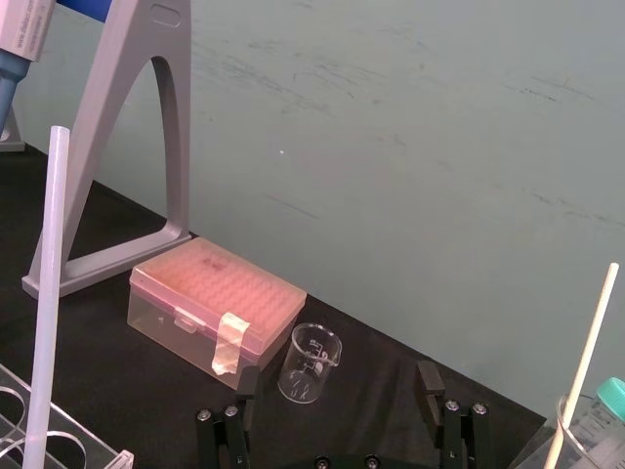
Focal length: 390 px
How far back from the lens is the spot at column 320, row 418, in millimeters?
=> 282 mm
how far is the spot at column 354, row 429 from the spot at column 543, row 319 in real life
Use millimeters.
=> 451 mm
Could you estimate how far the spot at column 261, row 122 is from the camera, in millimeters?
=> 672 mm
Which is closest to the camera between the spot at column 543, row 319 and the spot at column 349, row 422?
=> the spot at column 349, row 422
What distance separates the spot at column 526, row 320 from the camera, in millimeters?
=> 606 mm
